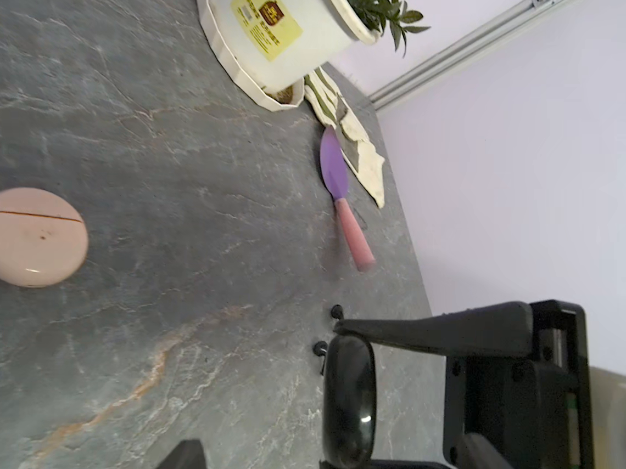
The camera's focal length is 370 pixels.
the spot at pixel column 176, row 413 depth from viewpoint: 242 millimeters.
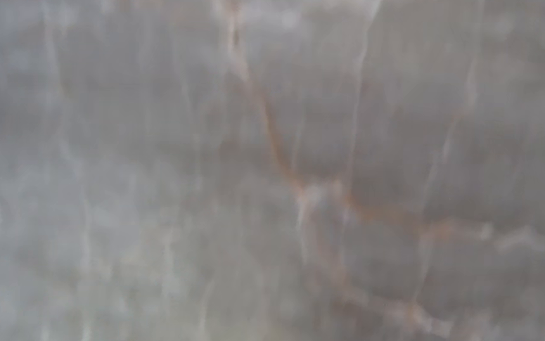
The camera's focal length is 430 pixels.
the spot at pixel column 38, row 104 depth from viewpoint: 108 millimeters.
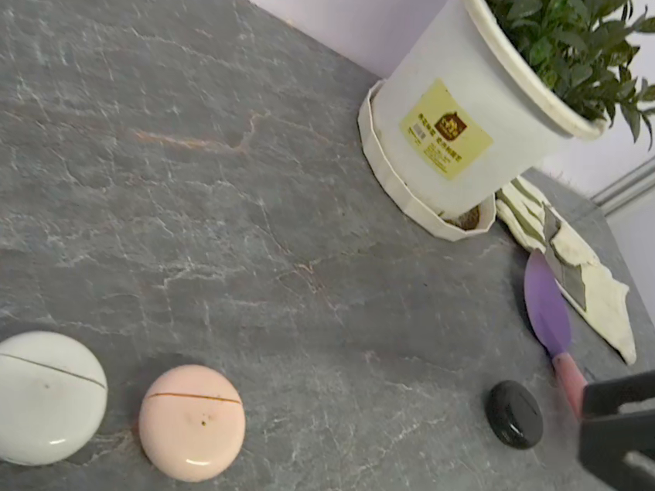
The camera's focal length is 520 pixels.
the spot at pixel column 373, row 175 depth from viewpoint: 458 millimeters.
